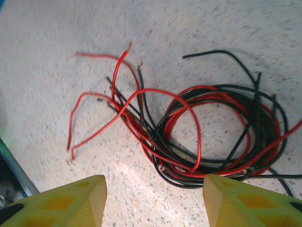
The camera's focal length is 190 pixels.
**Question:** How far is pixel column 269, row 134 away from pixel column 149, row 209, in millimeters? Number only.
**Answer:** 151

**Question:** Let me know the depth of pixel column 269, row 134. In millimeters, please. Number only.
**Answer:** 169

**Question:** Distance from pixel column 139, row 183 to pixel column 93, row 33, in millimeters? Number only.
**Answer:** 236

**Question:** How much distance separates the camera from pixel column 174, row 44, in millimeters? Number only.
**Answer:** 234

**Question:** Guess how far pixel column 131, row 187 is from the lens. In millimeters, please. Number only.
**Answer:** 227

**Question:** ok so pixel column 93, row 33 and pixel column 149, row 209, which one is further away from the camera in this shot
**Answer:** pixel column 93, row 33

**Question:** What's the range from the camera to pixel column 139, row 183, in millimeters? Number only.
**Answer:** 224

